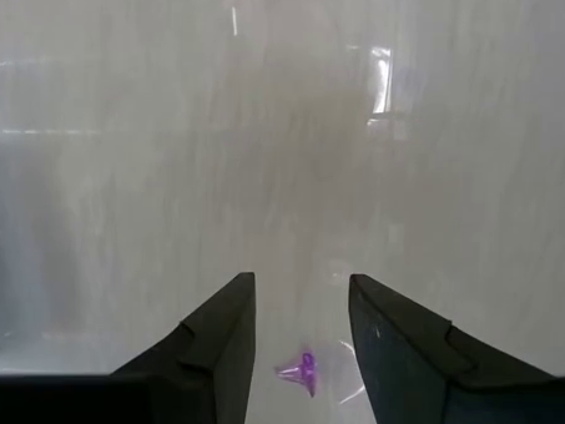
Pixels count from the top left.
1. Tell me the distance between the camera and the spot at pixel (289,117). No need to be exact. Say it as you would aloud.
Nineteen centimetres
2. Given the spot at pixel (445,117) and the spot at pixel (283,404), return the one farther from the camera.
The spot at pixel (283,404)
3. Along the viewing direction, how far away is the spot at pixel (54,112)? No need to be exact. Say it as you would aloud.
Twenty centimetres
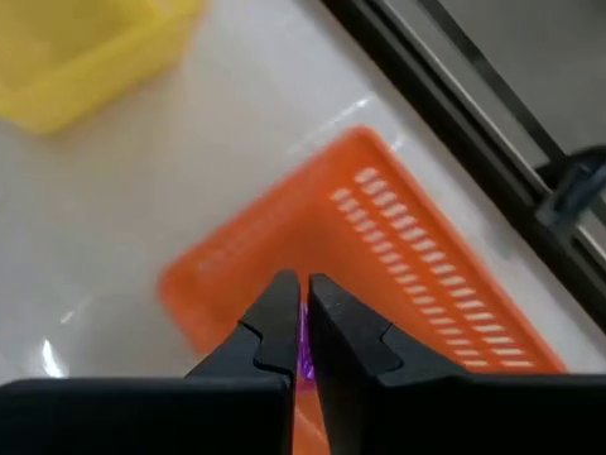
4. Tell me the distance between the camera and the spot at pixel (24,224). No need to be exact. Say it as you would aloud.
Eighteen centimetres
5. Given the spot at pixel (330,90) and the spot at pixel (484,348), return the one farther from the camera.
The spot at pixel (330,90)
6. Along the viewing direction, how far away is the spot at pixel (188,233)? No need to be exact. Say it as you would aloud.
Twenty centimetres
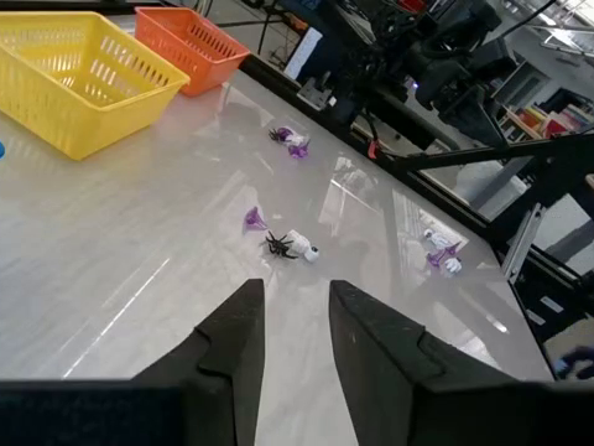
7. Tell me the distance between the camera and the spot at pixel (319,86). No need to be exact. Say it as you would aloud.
Eighty centimetres
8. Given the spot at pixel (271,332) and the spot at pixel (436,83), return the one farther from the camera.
The spot at pixel (436,83)
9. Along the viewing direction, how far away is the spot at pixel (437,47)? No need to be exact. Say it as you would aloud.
Sixty centimetres
